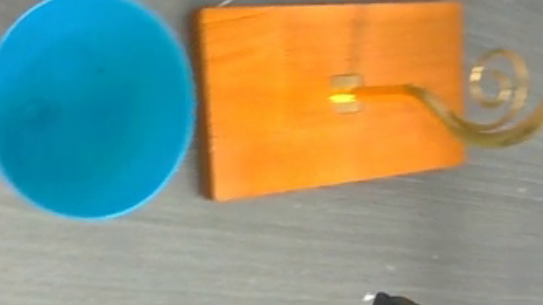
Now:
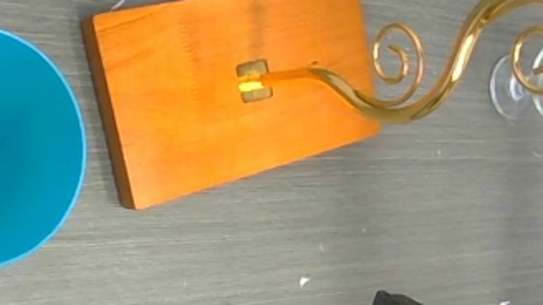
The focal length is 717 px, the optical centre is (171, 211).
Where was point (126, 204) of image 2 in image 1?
[206, 195]
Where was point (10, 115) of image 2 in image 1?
[119, 86]
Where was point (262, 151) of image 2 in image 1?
[345, 162]
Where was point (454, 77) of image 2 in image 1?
out of view
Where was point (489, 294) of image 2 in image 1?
out of view
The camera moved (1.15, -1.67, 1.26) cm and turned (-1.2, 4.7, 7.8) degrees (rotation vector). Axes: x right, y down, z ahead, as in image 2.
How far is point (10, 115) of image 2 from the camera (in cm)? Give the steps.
In image 1: (119, 86)
Lens distortion: small
Corrected for the turn = (119, 86) rotated by (1.2, -4.7, -7.8) degrees = (41, 82)
Parallax in y = 82 - 115 = -33 px
Pixels from centre = 82 - 211 = -129 px
Depth = (focal length * move down - pixels from centre * move ahead) / parallax = (717 * (-1.67) - (-129) * 1.26) / (-33) = (-1197.39 - (-162.54)) / (-33) = -1034.85 / (-33) = 31.4 cm
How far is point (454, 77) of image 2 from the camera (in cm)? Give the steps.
In image 1: out of view, so can't triangulate
Estimated depth: about 34.2 cm
